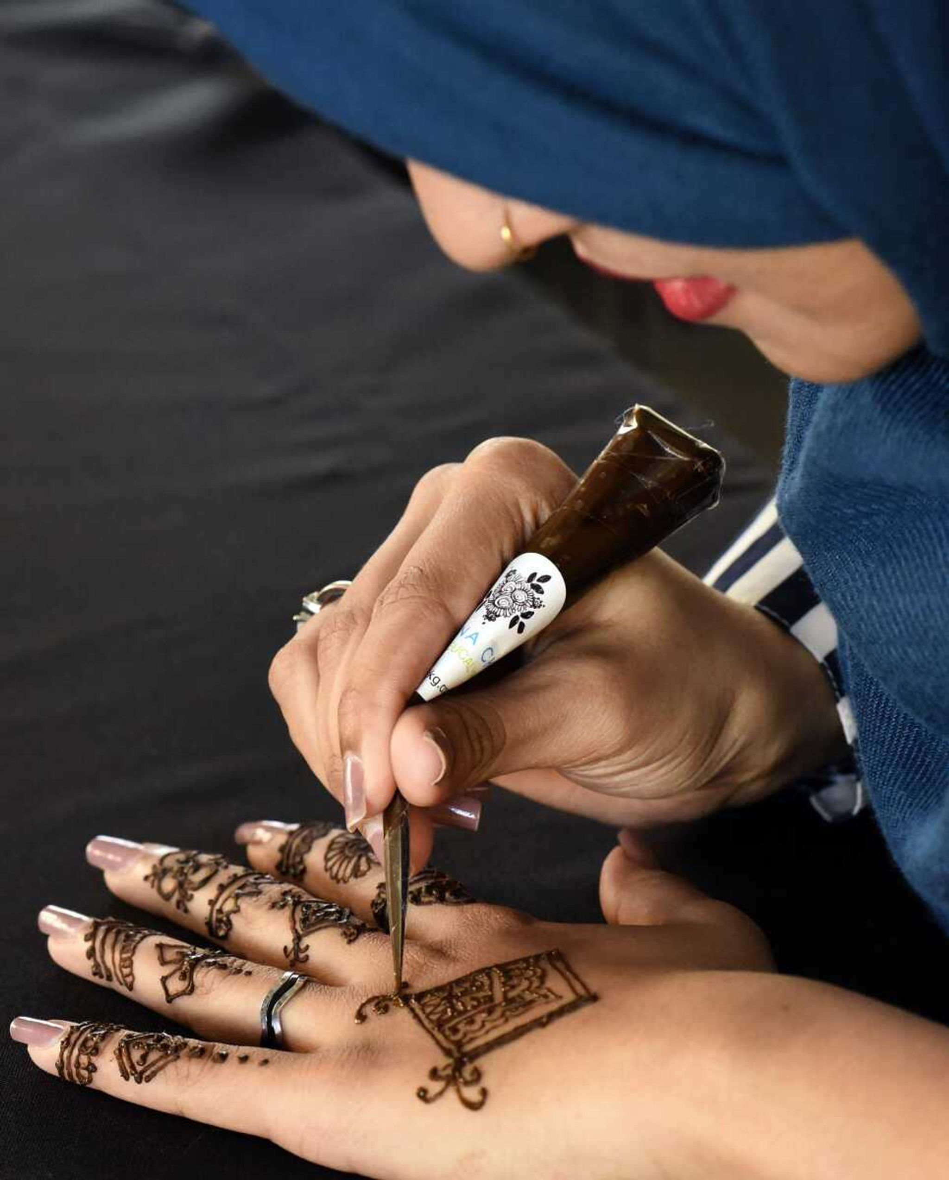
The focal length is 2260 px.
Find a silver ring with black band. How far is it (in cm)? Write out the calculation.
Position in the image: (277, 1008)
Edges: (263, 1048), (292, 971)
Size in the image = √((292 − 263)² + (1048 − 971)²) = 82 px
True size ≈ 1.9 cm
Depth = focal length × true size / size in the image = 2260 × 1.9 / 82 = 52.4 cm
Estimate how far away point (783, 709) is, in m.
0.585
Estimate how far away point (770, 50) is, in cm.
39.8
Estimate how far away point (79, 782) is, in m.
0.597
